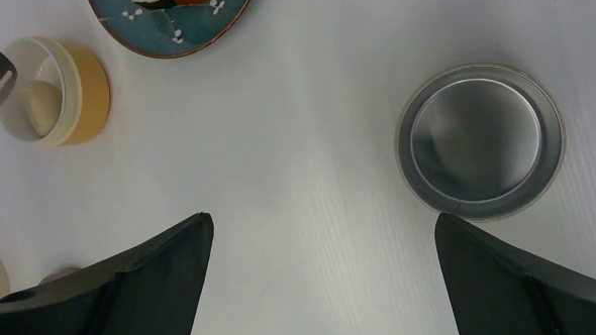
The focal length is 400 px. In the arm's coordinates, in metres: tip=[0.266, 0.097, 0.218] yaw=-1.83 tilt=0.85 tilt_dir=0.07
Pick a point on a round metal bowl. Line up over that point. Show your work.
Round metal bowl: pixel (481, 141)
Where the gripper would land: (405, 177)
Gap right in the picture ≈ 0.059 m
Gap up in the picture ≈ 0.029 m
Picture right, in the arm's axes = (cos(yaw), sin(yaw)) = (cos(-1.83), sin(-1.83)) = (-0.256, -0.967)
Picture up, in the arm's axes = (-sin(yaw), cos(yaw)) = (0.967, -0.256)
Move = gap right · picture right + gap up · picture up = 0.059 · (-0.256, -0.967) + 0.029 · (0.967, -0.256) = (0.013, -0.064) m
Target = tip + move = (0.266, 0.097) + (0.013, -0.064) = (0.279, 0.033) m
Distance to move = √(0.013² + (-0.064)²) = 0.065 m
Lined up to begin with (within 0.02 m)? 0.065 ≥ 0.02, so no
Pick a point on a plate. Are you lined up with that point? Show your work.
Plate: pixel (176, 31)
Where the gripper would land: (405, 177)
Gap right in the picture ≈ -0.220 m
Gap up in the picture ≈ 0.137 m
Picture right, in the arm's axes = (cos(yaw), sin(yaw)) = (cos(-1.83), sin(-1.83)) = (-0.256, -0.967)
Picture up, in the arm's axes = (-sin(yaw), cos(yaw)) = (0.967, -0.256)
Move = gap right · picture right + gap up · picture up = -0.220 · (-0.256, -0.967) + 0.137 · (0.967, -0.256) = (0.189, 0.178) m
Target = tip + move = (0.266, 0.097) + (0.189, 0.178) = (0.455, 0.275) m
Distance to move = √(0.189² + 0.178²) = 0.260 m
Lined up (within 0.02 m)? 0.260 ≥ 0.02, so no
